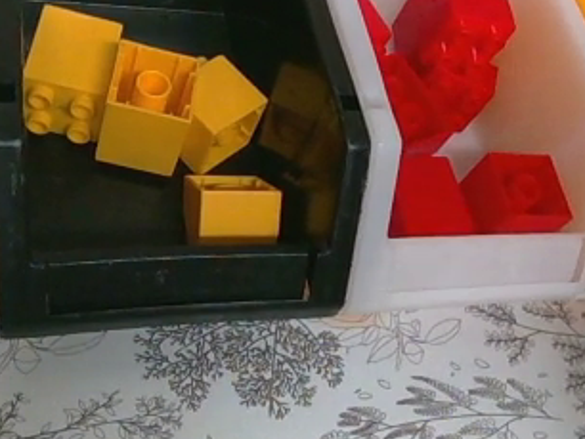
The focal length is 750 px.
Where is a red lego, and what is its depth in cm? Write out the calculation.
Pixel: (515, 195)
Edges: (465, 195), (563, 190)
Size in the image = √((563 - 465)² + (195 - 190)²) = 98 px
True size ≈ 4.0 cm
Depth = focal length · true size / size in the image = 750 · 4.0 / 98 = 30.6 cm
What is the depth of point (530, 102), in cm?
33.6
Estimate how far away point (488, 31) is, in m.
0.32
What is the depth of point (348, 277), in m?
0.27
